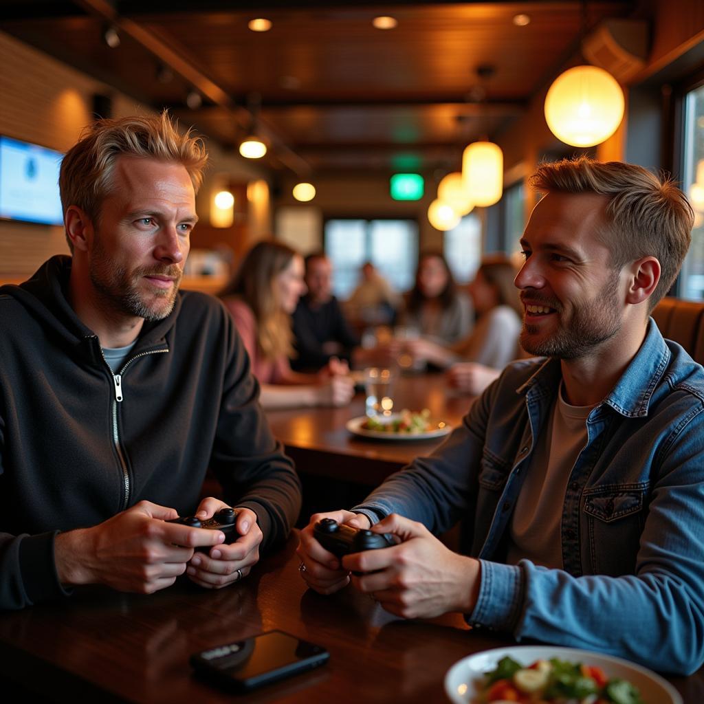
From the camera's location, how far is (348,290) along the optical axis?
46.9 feet

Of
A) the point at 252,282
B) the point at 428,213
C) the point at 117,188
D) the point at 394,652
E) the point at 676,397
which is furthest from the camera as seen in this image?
the point at 428,213

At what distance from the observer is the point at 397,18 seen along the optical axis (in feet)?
16.2

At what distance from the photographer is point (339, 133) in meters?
9.63

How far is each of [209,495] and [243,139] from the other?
6727 millimetres

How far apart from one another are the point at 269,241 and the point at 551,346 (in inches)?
90.2

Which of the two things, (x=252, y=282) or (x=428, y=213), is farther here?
(x=428, y=213)

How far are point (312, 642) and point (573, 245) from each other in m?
0.80

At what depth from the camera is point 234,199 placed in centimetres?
1071

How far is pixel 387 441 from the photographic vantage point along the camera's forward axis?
7.40 ft

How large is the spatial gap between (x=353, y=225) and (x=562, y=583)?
12.9 m

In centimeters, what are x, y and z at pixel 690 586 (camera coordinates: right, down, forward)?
(47, 33, 104)

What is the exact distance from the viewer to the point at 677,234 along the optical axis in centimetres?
136

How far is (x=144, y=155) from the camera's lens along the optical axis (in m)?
1.59

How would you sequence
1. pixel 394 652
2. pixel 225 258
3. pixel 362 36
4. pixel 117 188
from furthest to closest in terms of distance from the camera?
1. pixel 225 258
2. pixel 362 36
3. pixel 117 188
4. pixel 394 652

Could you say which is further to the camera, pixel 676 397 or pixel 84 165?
pixel 84 165

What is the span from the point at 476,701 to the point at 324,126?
8.88 metres

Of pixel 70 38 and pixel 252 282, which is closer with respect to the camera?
pixel 252 282

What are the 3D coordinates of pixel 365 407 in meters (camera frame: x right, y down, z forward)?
(0.05, 0.21, 2.91)

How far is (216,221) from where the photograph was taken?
10.7m

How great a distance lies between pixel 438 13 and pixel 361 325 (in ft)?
13.9

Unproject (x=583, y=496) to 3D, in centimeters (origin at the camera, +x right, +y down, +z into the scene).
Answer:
(39, 25, 127)

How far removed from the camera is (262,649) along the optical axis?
0.99 metres
